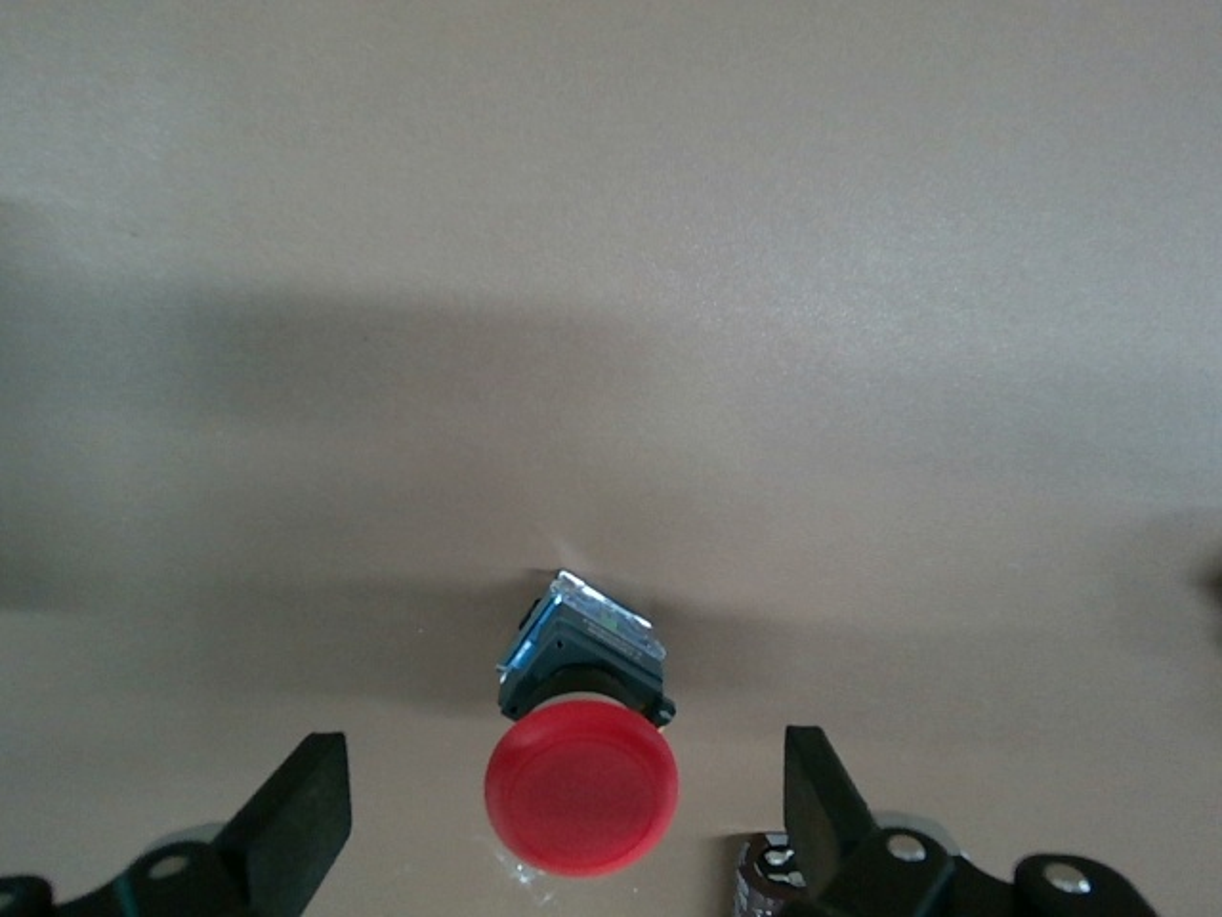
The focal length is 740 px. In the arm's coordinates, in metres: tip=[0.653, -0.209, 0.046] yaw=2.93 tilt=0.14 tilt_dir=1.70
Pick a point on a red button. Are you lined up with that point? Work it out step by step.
Red button: at (583, 774)
Where the gripper would land: (570, 746)
Gap right in the picture: about 0.003 m
Gap up in the picture: about 0.008 m, ignoring height (the point only appears below the landing spot because of the viewpoint)
Picture right, in the arm's axes = (cos(yaw), sin(yaw)) = (cos(2.93), sin(2.93)) = (-0.978, 0.210)
Picture up, in the arm's axes = (-sin(yaw), cos(yaw)) = (-0.210, -0.978)
Move = gap right * picture right + gap up * picture up = 0.003 * (-0.978, 0.210) + 0.008 * (-0.210, -0.978) = (-0.005, -0.007) m
New position = tip + move = (0.653, -0.209) + (-0.005, -0.007) = (0.648, -0.216) m
Distance to move = sqrt((-0.005)^2 + (-0.007)^2) = 0.009 m
Lined up (within 0.02 m)? 0.009 < 0.02, so yes
